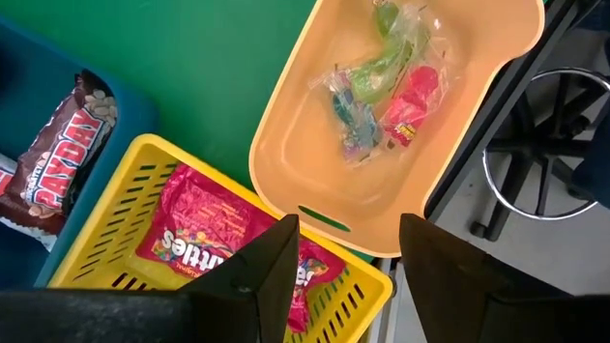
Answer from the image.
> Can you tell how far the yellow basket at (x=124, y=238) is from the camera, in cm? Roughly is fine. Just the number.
19
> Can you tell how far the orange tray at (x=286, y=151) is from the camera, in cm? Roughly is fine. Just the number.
21
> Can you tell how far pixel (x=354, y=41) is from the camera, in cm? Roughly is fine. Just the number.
20
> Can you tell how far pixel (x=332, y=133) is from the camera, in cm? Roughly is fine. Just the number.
21
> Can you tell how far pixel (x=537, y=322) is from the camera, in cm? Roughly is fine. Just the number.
5
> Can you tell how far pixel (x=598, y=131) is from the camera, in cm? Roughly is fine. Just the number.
41
